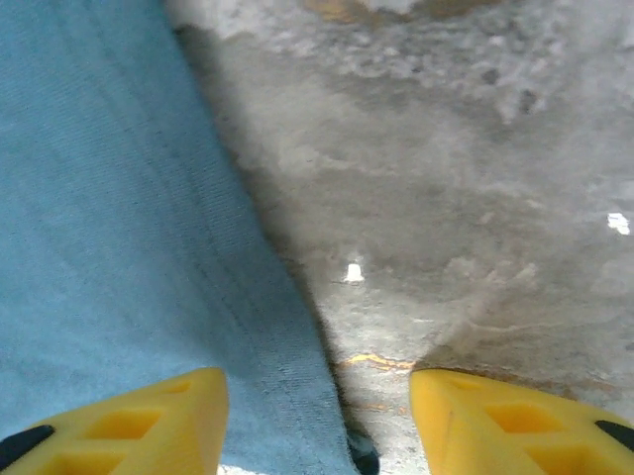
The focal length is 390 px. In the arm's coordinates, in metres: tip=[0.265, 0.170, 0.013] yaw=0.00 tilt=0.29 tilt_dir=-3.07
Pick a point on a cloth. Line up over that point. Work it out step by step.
Cloth: at (142, 276)
Going straight down, the gripper lands at: (322, 384)
Gap right in the image ≈ -0.041 m
Gap up in the image ≈ 0.027 m
Image right, in the arm's axes = (cos(yaw), sin(yaw)) = (cos(0.00), sin(0.00)) = (1.000, 0.000)
Image up, in the arm's axes = (-sin(yaw), cos(yaw)) = (0.000, 1.000)
Move = gap right · image right + gap up · image up = -0.041 · (1.000, 0.000) + 0.027 · (0.000, 1.000) = (-0.041, 0.027) m
Target = tip + move = (0.265, 0.170) + (-0.041, 0.027) = (0.224, 0.197) m
Distance to move = √((-0.041)² + 0.027²) = 0.049 m
Lined up before the move (within 0.02 m)? 0.049 ≥ 0.02, so no
